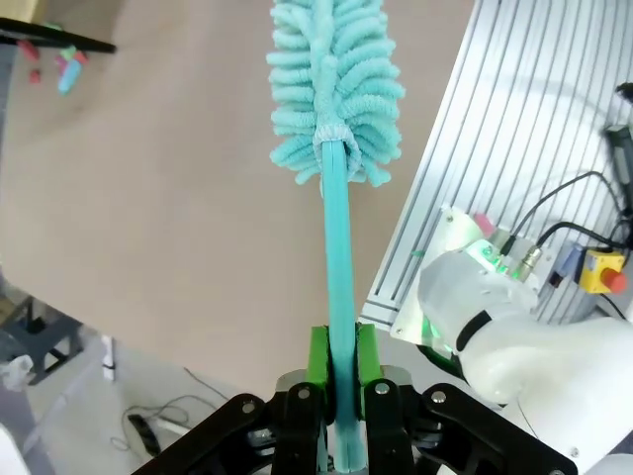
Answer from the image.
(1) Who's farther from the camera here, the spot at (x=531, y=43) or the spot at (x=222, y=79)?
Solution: The spot at (x=531, y=43).
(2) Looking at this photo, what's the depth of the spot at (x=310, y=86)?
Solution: Approx. 13.8 centimeters.
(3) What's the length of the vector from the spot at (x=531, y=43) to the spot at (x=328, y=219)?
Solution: Approx. 55.9 centimeters.
